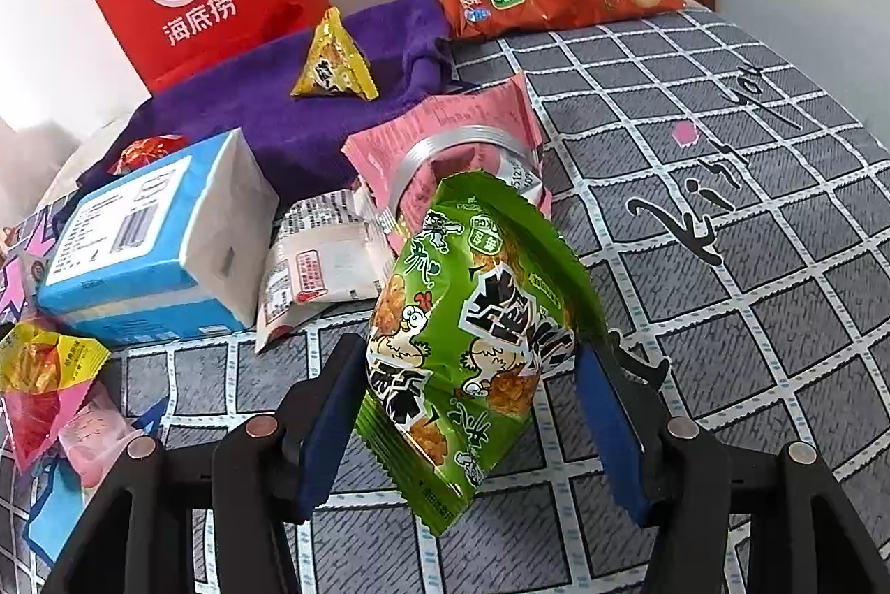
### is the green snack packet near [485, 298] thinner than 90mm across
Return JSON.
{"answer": true}

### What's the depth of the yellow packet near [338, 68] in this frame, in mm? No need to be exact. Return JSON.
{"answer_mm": 273}

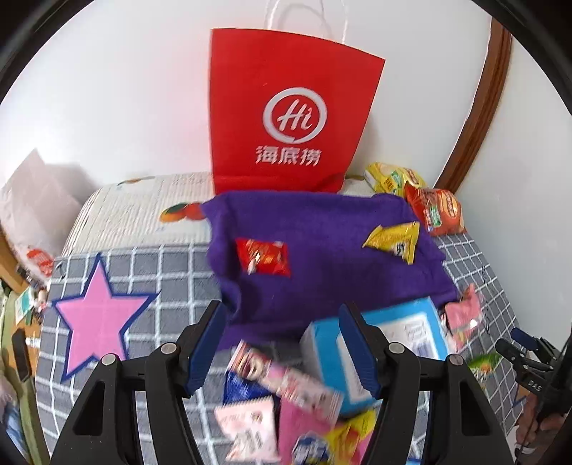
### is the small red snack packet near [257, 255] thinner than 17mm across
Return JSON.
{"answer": false}

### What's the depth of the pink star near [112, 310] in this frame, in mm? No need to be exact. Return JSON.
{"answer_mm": 204}

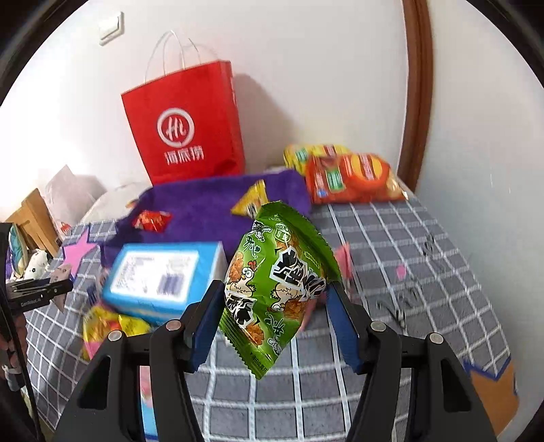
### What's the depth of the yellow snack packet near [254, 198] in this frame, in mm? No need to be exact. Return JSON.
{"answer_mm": 316}

